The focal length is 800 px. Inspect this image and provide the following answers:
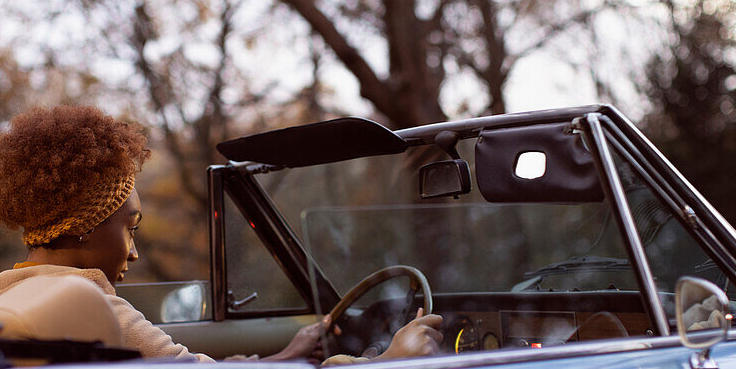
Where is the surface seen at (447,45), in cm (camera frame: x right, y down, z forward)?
(130, -230, 1321)

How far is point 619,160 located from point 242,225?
1726 mm

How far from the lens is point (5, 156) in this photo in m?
2.12

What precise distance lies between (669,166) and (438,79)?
8395 millimetres

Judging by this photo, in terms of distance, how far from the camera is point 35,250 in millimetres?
2167

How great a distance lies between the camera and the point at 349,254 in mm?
3447

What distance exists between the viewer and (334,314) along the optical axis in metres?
3.27

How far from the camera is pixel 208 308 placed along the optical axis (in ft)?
11.3

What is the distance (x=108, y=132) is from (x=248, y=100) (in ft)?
41.8

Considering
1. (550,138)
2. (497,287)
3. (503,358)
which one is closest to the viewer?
(503,358)

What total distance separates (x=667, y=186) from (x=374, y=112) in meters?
12.9

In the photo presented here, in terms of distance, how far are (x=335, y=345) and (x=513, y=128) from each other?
1.25 m

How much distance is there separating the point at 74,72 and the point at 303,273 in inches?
453

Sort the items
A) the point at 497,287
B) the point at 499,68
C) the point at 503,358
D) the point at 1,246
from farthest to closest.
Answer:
the point at 499,68 > the point at 1,246 > the point at 497,287 > the point at 503,358

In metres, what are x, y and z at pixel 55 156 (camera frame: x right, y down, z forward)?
(-0.83, -0.07, 2.07)

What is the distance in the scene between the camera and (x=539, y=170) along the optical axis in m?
2.32

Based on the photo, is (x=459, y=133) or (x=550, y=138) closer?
(x=550, y=138)

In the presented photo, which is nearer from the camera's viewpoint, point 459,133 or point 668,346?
point 668,346

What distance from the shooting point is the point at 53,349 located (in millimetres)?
1544

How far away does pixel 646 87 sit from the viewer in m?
12.5

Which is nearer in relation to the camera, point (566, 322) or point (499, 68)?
point (566, 322)

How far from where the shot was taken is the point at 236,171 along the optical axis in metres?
3.34

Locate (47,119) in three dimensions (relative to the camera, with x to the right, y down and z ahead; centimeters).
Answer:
(-88, -18, 215)
